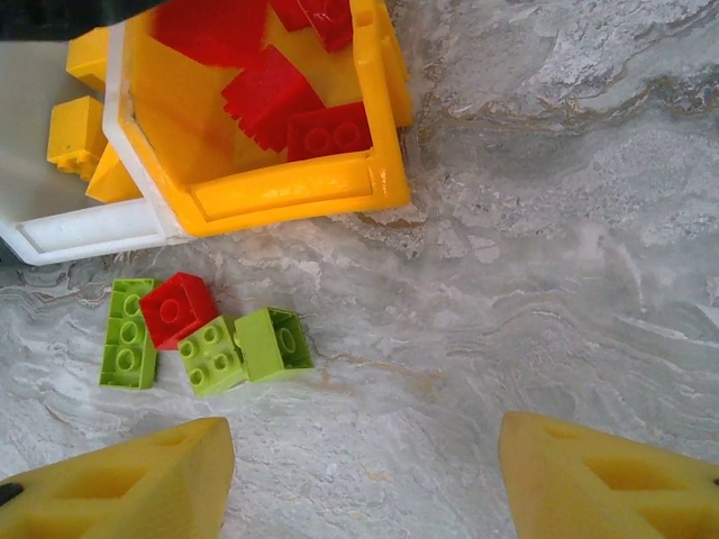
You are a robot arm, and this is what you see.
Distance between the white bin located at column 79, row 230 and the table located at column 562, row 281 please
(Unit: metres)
0.257 metres.
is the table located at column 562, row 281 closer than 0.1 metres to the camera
No.
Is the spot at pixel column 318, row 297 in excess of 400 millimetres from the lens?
No.
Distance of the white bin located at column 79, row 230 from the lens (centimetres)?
24.7 centimetres.
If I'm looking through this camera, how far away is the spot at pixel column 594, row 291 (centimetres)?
19.2 centimetres.
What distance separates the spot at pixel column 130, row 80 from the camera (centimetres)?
19.7 centimetres.
